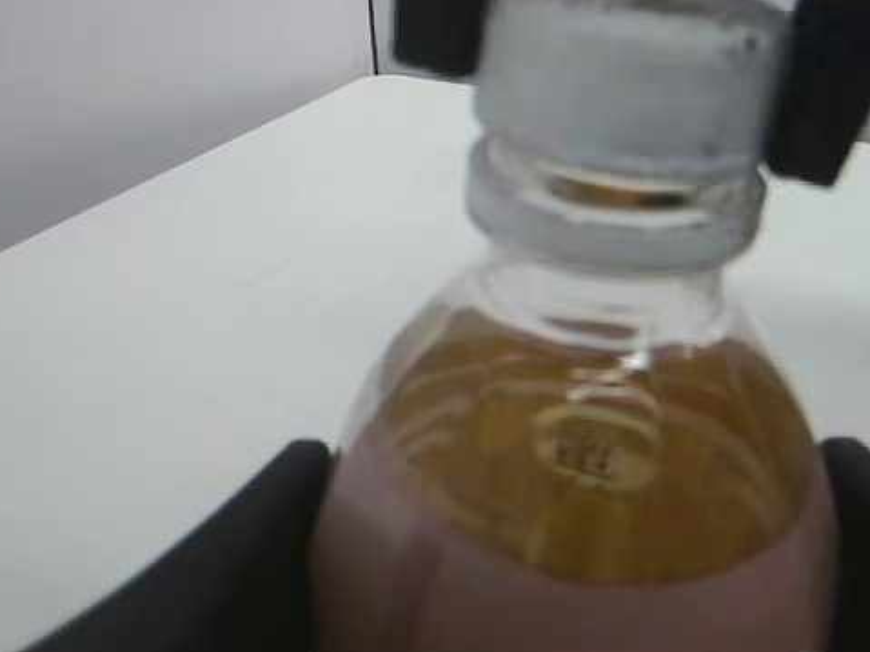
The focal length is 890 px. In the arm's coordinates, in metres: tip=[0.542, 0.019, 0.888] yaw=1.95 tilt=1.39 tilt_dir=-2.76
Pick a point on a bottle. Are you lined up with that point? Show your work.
Bottle: pixel (578, 513)
Going straight down, the gripper lands at: (572, 505)
Gap right in the image: about 0.000 m
Gap up in the image: about -0.019 m
Image right, in the arm's axes = (cos(yaw), sin(yaw)) = (cos(1.95), sin(1.95)) = (-0.370, 0.929)
Image up, in the arm's axes = (-sin(yaw), cos(yaw)) = (-0.929, -0.370)
Move = gap right * image right + gap up * image up = 0.000 * (-0.370, 0.929) + (-0.019) * (-0.929, -0.370) = (0.018, 0.007) m
Target = tip + move = (0.542, 0.019) + (0.018, 0.007) = (0.560, 0.026) m
Length of the move = sqrt(0.018^2 + 0.007^2) = 0.019 m
Lined up (within 0.02 m)? 0.019 < 0.02, so yes
